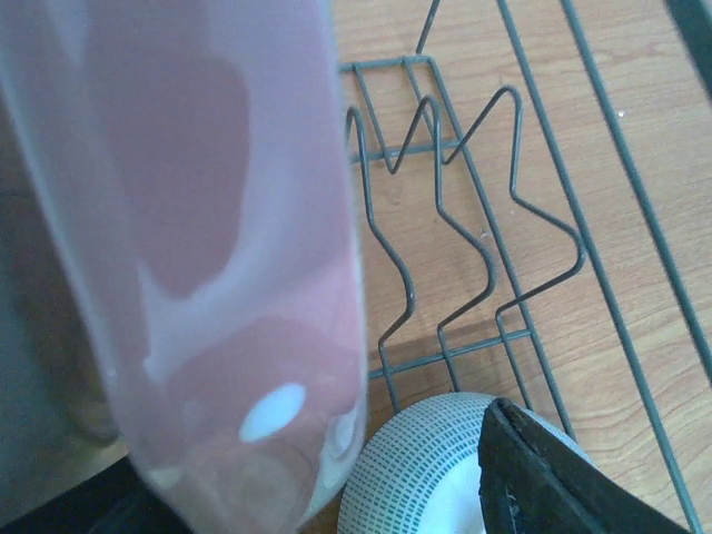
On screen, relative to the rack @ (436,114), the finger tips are lower.
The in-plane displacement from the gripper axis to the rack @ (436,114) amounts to 0.043 metres to the right and 0.033 metres up.
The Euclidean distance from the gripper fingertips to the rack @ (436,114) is 0.204 metres.
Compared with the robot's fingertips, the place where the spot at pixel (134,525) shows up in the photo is lower.
